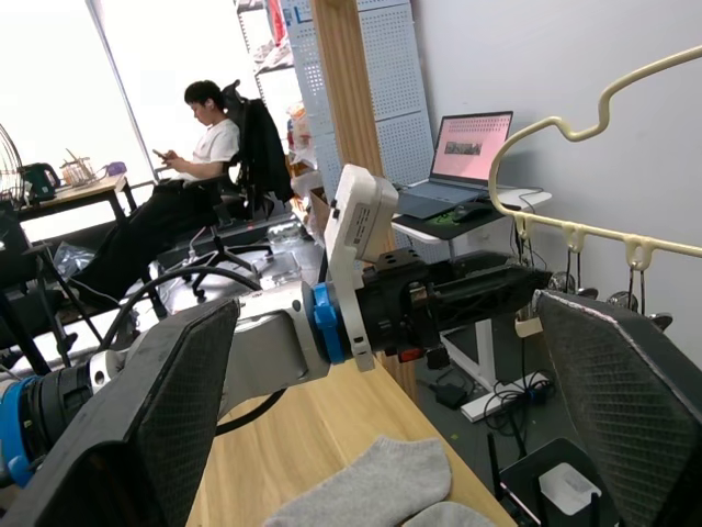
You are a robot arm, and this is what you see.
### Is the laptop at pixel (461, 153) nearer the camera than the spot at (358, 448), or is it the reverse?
The spot at (358, 448).

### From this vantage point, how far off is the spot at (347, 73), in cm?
About 47.9 cm.

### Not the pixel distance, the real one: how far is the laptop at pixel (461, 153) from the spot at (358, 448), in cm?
About 116.9 cm.

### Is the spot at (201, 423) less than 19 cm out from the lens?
Yes.

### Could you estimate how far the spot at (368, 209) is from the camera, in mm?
About 228 mm.

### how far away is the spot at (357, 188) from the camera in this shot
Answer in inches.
About 8.7 in.

